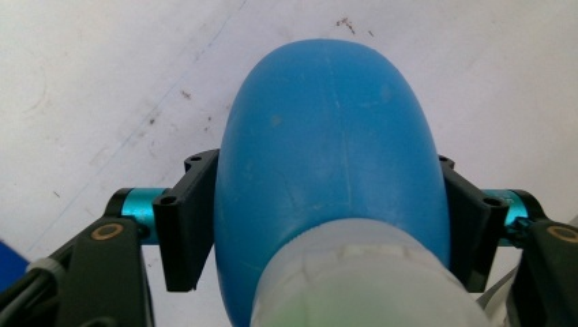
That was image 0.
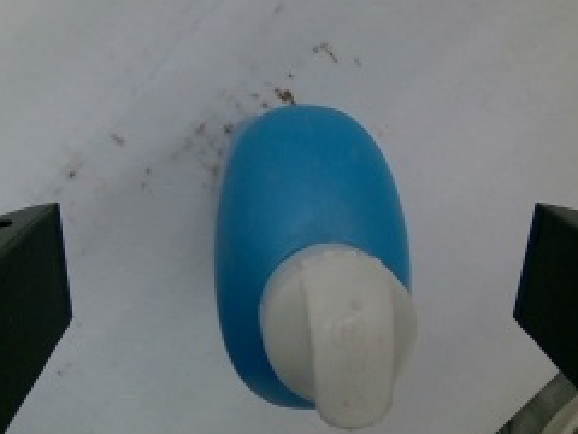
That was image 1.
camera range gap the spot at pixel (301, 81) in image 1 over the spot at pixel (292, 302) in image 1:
179 millimeters
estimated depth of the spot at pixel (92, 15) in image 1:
261 millimeters
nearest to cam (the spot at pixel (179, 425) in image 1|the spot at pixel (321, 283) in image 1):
the spot at pixel (321, 283) in image 1
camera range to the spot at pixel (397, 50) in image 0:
208 millimeters
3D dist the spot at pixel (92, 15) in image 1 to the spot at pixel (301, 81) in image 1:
114 millimeters
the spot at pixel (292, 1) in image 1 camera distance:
278 millimeters
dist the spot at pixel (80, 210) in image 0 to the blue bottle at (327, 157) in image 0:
224 millimeters
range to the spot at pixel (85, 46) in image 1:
263 millimeters
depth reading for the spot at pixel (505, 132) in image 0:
222 millimeters
